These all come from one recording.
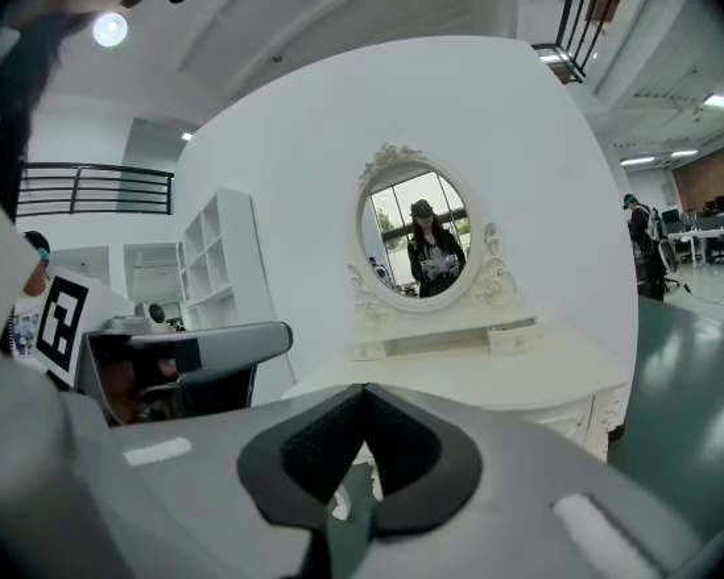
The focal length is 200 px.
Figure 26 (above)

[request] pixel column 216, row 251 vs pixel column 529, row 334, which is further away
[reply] pixel column 216, row 251
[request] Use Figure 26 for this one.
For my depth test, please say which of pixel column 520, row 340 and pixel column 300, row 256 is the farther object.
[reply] pixel column 300, row 256
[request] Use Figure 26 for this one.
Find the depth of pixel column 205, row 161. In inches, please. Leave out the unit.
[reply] 65.8
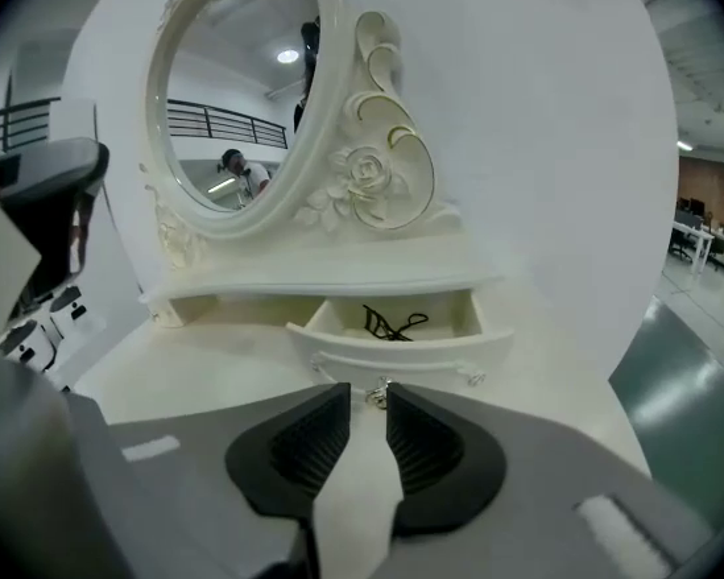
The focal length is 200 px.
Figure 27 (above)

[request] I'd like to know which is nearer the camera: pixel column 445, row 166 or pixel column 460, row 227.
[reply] pixel column 445, row 166
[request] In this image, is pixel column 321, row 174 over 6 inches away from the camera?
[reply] Yep.
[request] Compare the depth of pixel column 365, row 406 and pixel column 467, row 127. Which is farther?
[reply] pixel column 467, row 127
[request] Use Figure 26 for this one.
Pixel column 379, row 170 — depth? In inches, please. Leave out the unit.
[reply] 30.5
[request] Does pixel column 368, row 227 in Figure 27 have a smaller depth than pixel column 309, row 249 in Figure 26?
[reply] Yep.
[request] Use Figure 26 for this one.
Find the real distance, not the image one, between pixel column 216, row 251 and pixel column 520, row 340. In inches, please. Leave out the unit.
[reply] 66.4
